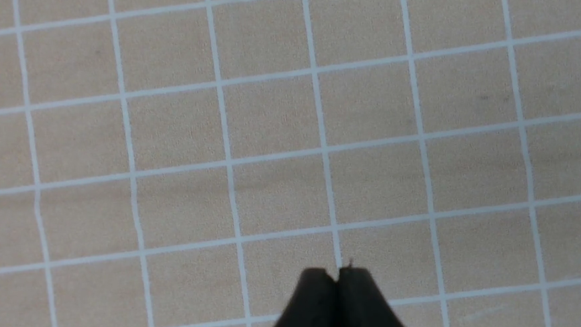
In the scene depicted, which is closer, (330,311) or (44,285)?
(330,311)

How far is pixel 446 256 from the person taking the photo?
286 mm

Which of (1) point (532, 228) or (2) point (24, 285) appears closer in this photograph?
(1) point (532, 228)

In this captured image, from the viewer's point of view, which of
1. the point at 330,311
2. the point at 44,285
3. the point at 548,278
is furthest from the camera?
the point at 44,285

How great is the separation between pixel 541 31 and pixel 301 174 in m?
0.135

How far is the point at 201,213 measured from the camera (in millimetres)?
297

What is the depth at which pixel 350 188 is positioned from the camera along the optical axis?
0.955 feet

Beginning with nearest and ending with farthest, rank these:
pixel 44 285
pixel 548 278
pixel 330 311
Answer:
pixel 330 311 → pixel 548 278 → pixel 44 285

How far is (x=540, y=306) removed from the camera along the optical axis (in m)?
0.282

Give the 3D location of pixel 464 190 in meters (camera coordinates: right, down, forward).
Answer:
(0.084, 0.013, 0.286)

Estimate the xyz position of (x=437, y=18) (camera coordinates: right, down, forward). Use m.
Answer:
(0.072, -0.071, 0.289)

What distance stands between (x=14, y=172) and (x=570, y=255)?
27.4cm

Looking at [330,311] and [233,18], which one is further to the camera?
[233,18]

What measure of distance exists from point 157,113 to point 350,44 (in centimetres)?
10.1

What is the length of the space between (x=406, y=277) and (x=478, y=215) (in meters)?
0.046

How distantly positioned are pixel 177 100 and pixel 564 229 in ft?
0.650

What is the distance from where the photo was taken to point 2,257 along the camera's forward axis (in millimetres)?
305

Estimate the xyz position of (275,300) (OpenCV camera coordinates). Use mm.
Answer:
(-7, 67, 293)

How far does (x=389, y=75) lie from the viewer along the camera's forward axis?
29.1 cm

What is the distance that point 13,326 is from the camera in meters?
0.303

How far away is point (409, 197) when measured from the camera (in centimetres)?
28.8

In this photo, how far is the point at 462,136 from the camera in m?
0.287

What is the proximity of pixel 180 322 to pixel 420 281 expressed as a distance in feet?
0.390
